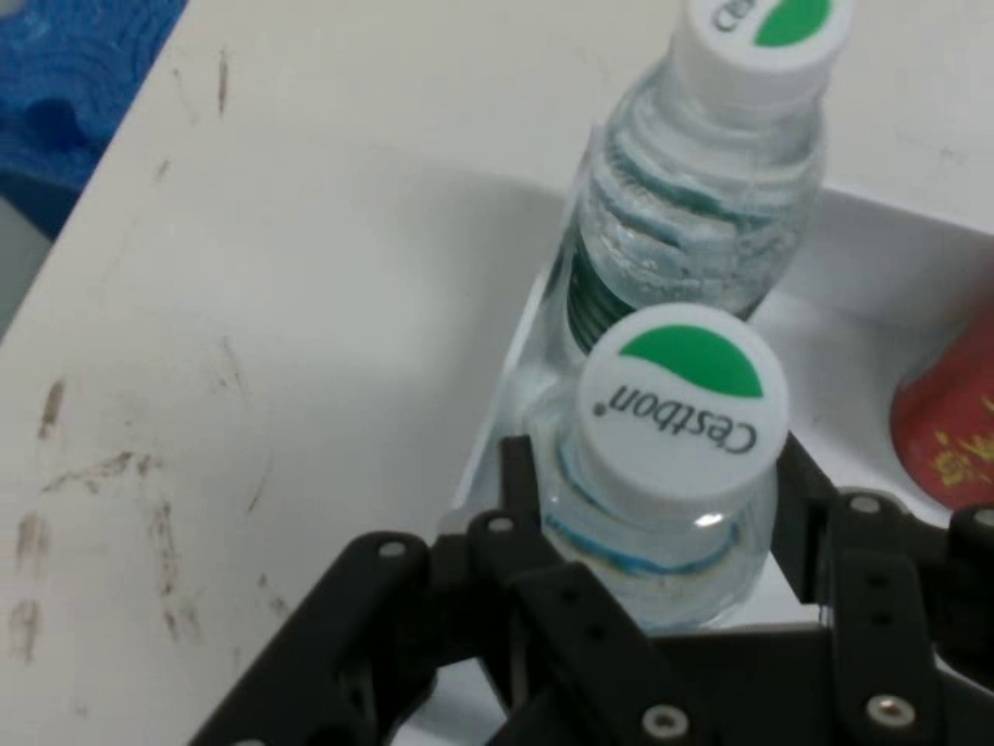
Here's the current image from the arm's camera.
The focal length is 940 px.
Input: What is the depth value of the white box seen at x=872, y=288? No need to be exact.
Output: 13 inches
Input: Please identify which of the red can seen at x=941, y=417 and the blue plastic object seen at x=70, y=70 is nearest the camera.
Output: the red can
